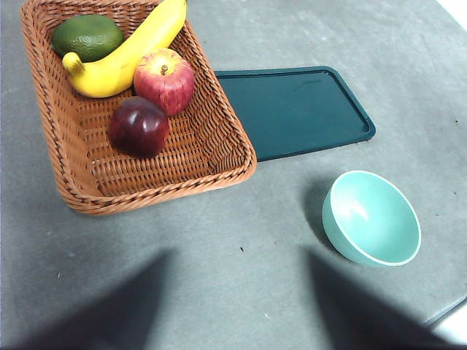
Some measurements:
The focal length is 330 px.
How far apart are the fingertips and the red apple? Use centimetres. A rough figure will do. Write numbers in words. twenty-nine centimetres
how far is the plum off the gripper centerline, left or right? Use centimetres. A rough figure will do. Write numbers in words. left by ten centimetres
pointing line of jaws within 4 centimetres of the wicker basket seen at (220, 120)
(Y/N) Y
